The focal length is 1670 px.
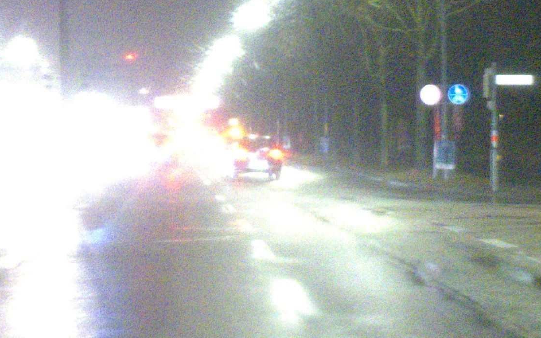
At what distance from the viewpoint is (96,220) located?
42185mm

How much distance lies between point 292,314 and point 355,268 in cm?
392

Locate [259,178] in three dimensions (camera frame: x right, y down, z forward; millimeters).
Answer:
(-375, 322, 57453)

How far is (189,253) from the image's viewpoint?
832 inches

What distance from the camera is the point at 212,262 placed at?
19644 millimetres

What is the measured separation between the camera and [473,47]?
52.9m

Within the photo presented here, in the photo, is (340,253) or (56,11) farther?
(56,11)

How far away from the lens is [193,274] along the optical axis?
18331 millimetres

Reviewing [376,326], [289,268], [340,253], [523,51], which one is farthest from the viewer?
[523,51]

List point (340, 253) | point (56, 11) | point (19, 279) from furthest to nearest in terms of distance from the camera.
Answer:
point (56, 11), point (340, 253), point (19, 279)

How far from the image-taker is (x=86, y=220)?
138 ft

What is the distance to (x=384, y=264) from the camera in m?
20.1

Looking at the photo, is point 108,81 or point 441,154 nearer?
point 108,81

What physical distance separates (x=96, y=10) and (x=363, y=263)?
23.2 meters

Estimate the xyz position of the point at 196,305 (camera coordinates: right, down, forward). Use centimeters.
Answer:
(-68, 124, 1529)

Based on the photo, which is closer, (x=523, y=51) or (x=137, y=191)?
(x=137, y=191)

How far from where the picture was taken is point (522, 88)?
4628 centimetres

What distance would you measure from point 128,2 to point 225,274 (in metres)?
24.3

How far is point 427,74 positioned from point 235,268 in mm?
34867

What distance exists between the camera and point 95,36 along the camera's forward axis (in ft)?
138

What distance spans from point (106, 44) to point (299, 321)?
94.5ft

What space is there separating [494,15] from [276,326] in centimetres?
4023

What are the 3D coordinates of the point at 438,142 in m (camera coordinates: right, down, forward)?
(5.31, -0.82, 53.16)
